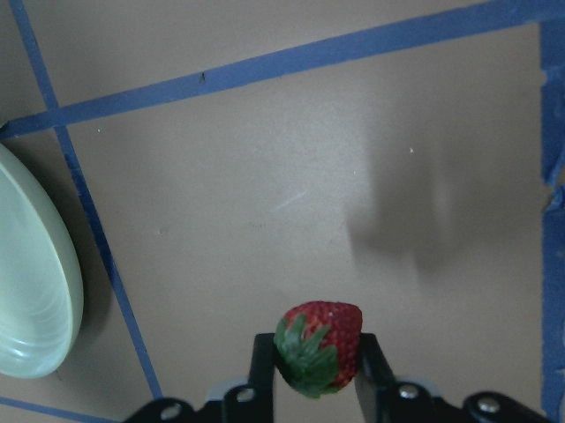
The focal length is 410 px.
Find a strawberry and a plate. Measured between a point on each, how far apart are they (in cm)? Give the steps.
Strawberry: at (316, 337), depth: about 13.6 cm
Plate: at (40, 270), depth: about 27.4 cm
Offset across the image: about 17.4 cm
Depth offset = 27.4 - 13.6 = 13.8 cm
Distance = sqrt(offset across the image^2 + depth offset^2) = sqrt(17.4^2 + 13.8^2) = 22.2 cm
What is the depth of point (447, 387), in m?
0.201
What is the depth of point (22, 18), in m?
0.212
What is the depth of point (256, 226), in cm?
20.6
